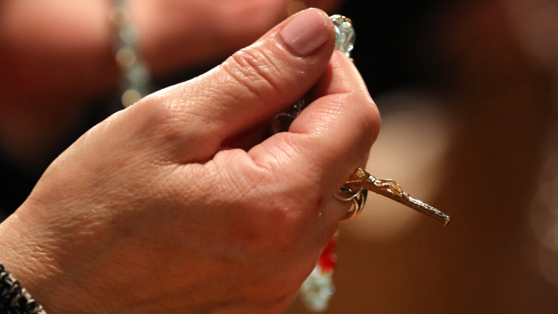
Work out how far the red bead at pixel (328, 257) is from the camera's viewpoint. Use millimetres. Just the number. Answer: 159
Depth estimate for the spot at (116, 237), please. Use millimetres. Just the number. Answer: 105
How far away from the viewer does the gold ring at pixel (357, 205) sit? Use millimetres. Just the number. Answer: 130
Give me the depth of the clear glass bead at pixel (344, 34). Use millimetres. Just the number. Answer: 134
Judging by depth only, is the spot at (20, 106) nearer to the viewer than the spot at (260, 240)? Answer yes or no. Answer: no
